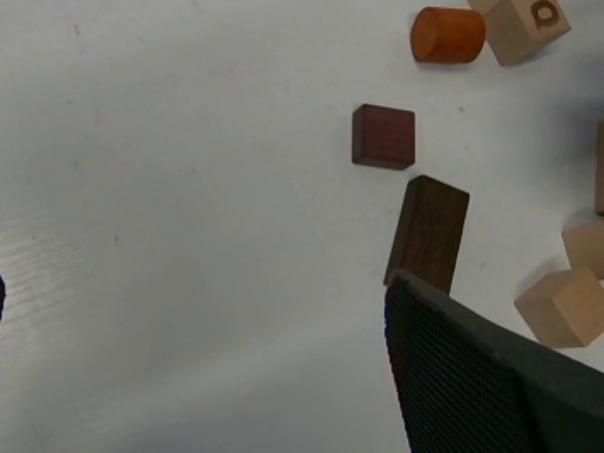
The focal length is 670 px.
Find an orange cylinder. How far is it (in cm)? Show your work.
Position in the image: (448, 36)
Edges: (410, 35), (485, 35)
Apparent size = 485 − 410 = 75 px
Actual size ≈ 3.9 cm
Depth = focal length × actual size ÷ apparent size = 670 × 3.9 ÷ 75 = 34.8 cm
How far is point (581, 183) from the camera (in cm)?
37.9
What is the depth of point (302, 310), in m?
0.322
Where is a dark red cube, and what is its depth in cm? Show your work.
Position in the image: (383, 135)
Edges: (353, 135), (414, 138)
Apparent size = √((414 − 353)² + (138 − 135)²) = 61 px
Actual size ≈ 3.2 cm
Depth = focal length × actual size ÷ apparent size = 670 × 3.2 ÷ 61 = 35.1 cm
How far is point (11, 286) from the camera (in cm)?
29.4
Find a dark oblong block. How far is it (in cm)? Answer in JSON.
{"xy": [426, 232], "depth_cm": 33.4}
